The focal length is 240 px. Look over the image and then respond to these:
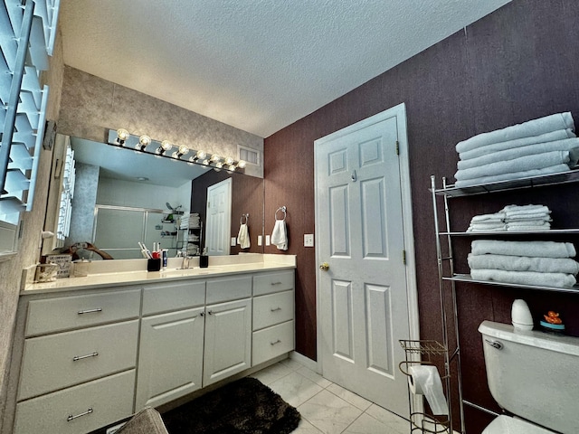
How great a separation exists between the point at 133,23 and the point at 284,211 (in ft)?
5.82

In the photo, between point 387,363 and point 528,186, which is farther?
point 387,363

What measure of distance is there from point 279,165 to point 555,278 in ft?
7.30

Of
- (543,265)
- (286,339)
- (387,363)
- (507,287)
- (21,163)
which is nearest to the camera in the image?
(21,163)

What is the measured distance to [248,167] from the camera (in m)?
2.75

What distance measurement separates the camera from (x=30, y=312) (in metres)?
1.17

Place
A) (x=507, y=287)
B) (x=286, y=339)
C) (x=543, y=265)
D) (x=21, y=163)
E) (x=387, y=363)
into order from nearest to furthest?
1. (x=21, y=163)
2. (x=543, y=265)
3. (x=507, y=287)
4. (x=387, y=363)
5. (x=286, y=339)

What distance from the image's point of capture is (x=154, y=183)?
2.10 m

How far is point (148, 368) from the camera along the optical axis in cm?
146

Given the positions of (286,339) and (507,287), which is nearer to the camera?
(507,287)

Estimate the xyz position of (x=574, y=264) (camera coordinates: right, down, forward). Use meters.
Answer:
(1.11, 0.19, 0.95)

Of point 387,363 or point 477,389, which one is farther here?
point 387,363

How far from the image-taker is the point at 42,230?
1.51 metres

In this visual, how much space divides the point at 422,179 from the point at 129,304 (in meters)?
1.96

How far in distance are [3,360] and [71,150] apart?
133 centimetres

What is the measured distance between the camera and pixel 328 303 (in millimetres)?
2031

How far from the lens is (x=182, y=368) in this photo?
5.20 ft

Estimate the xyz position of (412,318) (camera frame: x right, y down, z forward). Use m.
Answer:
(0.78, 0.65, 1.55)

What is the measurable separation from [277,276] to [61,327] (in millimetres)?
1436

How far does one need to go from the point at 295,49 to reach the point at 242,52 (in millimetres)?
356

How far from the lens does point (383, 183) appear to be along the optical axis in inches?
69.7

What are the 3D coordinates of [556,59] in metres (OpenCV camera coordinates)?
(1.28, -0.76, 1.17)

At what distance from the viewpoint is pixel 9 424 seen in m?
1.10
